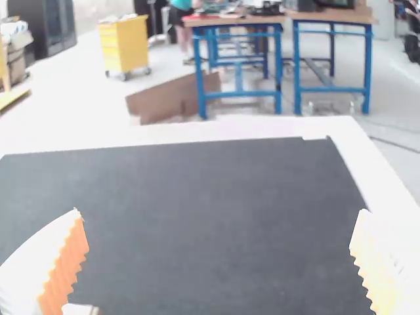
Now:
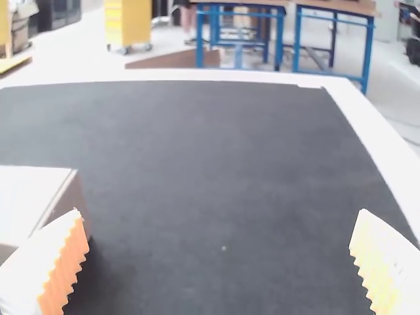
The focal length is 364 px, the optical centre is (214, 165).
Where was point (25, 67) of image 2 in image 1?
[25, 100]
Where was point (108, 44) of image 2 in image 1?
[107, 71]
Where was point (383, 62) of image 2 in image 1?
[383, 64]
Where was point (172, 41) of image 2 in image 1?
[171, 62]
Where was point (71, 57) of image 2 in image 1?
[70, 87]
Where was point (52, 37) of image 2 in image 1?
[49, 64]
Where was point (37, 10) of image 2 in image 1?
[31, 40]
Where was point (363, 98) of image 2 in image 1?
[368, 142]
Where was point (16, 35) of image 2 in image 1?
[12, 67]
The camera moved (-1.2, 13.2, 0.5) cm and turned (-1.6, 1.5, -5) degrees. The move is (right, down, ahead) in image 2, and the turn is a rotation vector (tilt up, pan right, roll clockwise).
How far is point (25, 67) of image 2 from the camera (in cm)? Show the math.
Same point in image 1: (25, 100)
Lens distortion: too large to triangulate
Depth by eye ≈ 476.6 cm
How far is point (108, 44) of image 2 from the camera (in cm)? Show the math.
Same point in image 1: (107, 71)
Lens distortion: too large to triangulate
Depth by eye ≈ 535.7 cm
